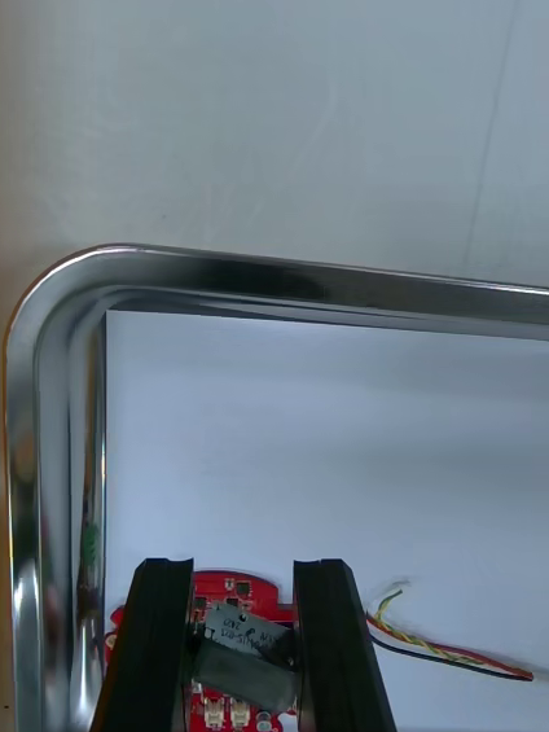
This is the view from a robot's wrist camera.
1. quick q: the spot at pixel (x=514, y=267) under 300 mm from the cam? Answer yes or no.
yes
2. Based on this photo, what's the distance between the spot at pixel (x=514, y=267) and the spot at pixel (x=339, y=521)?
roughly 121 mm
3. Depth to the spot at pixel (x=434, y=267), please.
roughly 186 mm
4. Can you tell how far the spot at pixel (x=440, y=266) is from the camera?
roughly 186 mm
5. Which one is less deep in the scene, the spot at pixel (x=339, y=521) or the spot at pixel (x=411, y=58)?
the spot at pixel (x=411, y=58)
6. Say whether the spot at pixel (x=373, y=490) is located less than 90 mm from the camera that shot this. Answer yes or no.
no
7. Quick one: depth of the spot at pixel (x=306, y=266)?
roughly 151 mm
8. The spot at pixel (x=434, y=267) from the spot at pixel (x=373, y=490), distance?
roughly 92 mm
